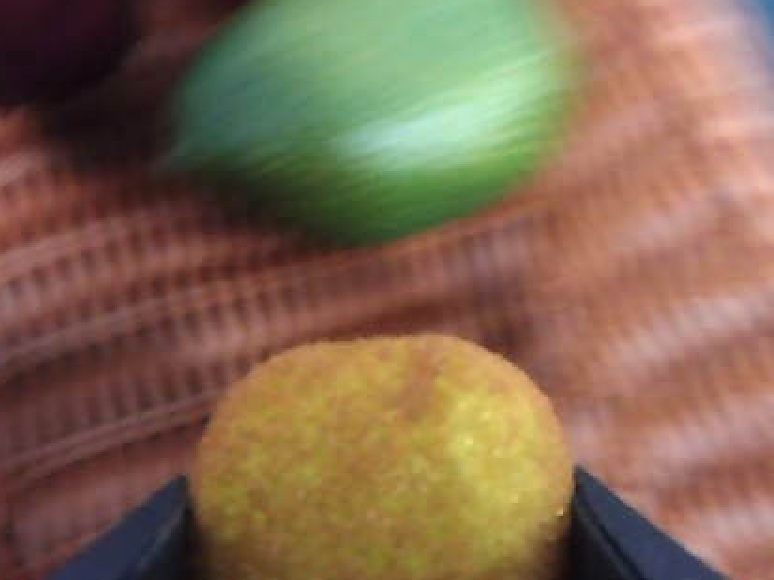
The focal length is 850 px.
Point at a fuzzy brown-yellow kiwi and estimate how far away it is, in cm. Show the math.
Pixel: (381, 481)
Edge pixels: (196, 539), (564, 539)
Span in the image = 564 - 196 = 368 px
True span ≈ 4.5 cm
Depth = focal length · true span / span in the image = 850 · 4.5 / 368 = 10.4 cm
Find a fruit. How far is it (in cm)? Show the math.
Pixel: (390, 89)
Edge pixels: (173, 169), (564, 26)
Span in the image = √((564 - 173)² + (169 - 26)²) = 416 px
True span ≈ 8.4 cm
Depth = focal length · true span / span in the image = 850 · 8.4 / 416 = 17.2 cm
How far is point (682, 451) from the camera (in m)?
0.179
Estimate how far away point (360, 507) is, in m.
0.097
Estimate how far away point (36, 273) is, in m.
0.189
